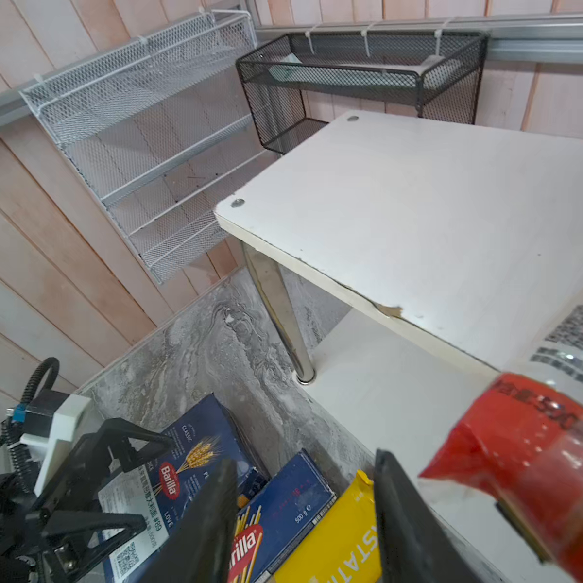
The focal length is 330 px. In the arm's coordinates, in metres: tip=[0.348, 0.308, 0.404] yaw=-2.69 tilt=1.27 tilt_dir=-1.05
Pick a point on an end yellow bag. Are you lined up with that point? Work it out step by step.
End yellow bag: at (338, 553)
Where the gripper would land if it went straight down: (322, 510)
Offset right in the image ≈ -0.038 m (measured in the arm's xy plane; from this camera angle, the point appears right of the landing spot)
Offset up in the image ≈ 0.033 m (measured in the arm's xy plane; from this camera angle, the point appears below the landing spot)
Image right, in the arm's axes = (cos(yaw), sin(yaw)) = (cos(-2.69), sin(-2.69)) = (-0.900, -0.436)
Image up, in the arm's axes = (-sin(yaw), cos(yaw)) = (0.436, -0.900)
Move = offset right × image right + offset up × image up = -0.038 × (-0.900, -0.436) + 0.033 × (0.436, -0.900) = (0.049, -0.013) m
Target = tip + move = (0.348, 0.308) + (0.049, -0.013) = (0.397, 0.295) m
Length of the move = √(0.049² + (-0.013)²) = 0.051 m
Lined up (within 0.02 m)? 0.051 ≥ 0.02, so no
